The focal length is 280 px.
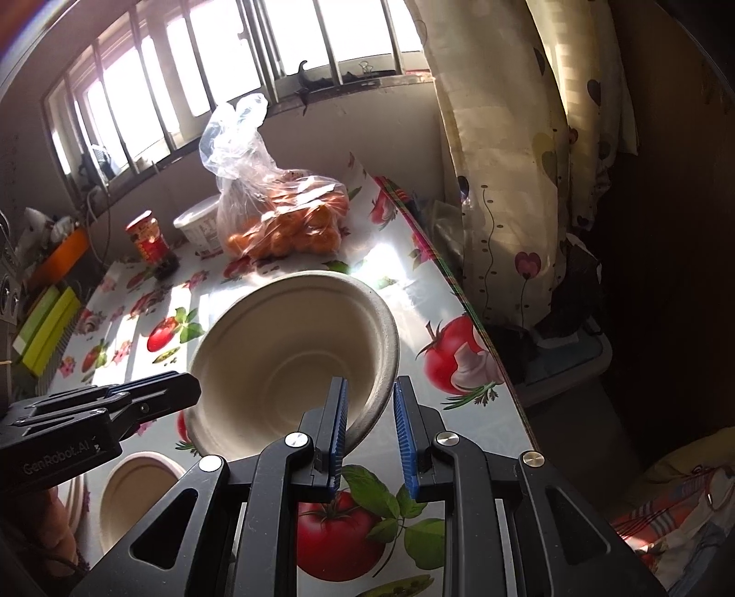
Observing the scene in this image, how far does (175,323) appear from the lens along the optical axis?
34.2cm

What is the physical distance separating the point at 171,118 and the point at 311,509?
85.6 centimetres

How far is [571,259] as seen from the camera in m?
0.45

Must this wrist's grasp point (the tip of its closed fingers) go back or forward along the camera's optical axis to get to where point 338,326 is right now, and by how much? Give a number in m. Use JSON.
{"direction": "forward", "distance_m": 0.049}

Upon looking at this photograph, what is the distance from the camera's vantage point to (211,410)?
0.474 ft

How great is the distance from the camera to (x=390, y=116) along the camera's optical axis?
50.6 centimetres

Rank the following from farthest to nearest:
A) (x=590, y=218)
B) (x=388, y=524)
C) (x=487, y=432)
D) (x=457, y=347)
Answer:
(x=590, y=218), (x=457, y=347), (x=487, y=432), (x=388, y=524)

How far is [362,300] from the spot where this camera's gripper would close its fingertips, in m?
0.05

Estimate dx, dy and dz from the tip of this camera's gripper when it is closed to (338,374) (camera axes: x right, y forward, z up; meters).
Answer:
(-0.019, 0.046, -0.003)

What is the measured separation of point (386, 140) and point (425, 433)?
617 millimetres

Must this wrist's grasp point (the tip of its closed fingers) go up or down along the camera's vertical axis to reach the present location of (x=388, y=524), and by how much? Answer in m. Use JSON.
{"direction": "down", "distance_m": 0.097}

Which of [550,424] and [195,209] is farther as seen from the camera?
[550,424]

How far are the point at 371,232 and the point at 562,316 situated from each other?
427 millimetres

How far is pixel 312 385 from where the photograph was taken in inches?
6.98

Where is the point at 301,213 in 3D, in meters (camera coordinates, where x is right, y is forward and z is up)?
(-0.087, 0.357, 0.133)

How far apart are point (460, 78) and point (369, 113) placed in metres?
0.28

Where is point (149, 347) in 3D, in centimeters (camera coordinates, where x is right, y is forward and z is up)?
(-31.2, 31.7, -5.1)

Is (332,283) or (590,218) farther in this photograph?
(590,218)

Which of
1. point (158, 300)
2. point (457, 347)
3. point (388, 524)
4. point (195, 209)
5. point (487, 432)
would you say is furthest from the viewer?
point (195, 209)

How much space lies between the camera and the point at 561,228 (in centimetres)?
36.0

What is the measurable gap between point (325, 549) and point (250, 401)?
0.11 m

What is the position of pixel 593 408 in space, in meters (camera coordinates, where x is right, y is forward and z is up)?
(0.717, 0.641, -0.307)

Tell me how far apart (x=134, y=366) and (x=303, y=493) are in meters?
0.39

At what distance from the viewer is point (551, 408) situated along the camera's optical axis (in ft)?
2.27

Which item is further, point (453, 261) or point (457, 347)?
point (453, 261)

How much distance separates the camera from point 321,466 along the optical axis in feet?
0.23

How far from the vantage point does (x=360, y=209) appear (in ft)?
1.42
